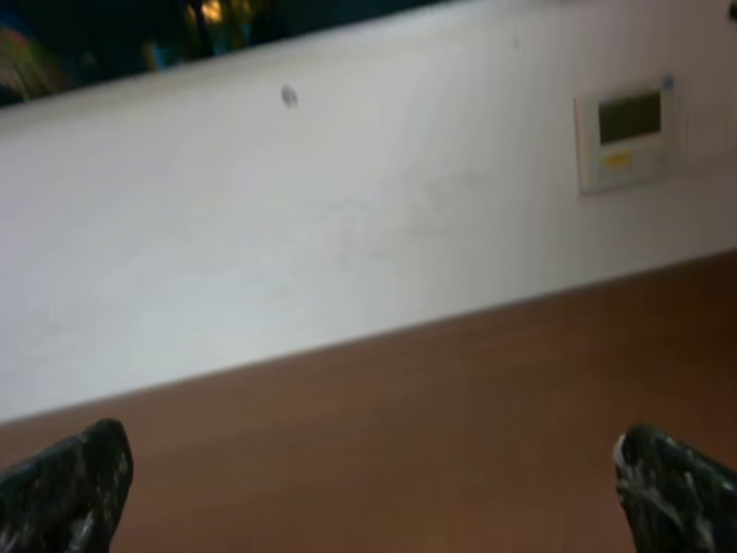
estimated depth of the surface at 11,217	61.3 cm.
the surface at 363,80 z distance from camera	58.7 cm.
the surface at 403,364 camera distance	63.5 cm.
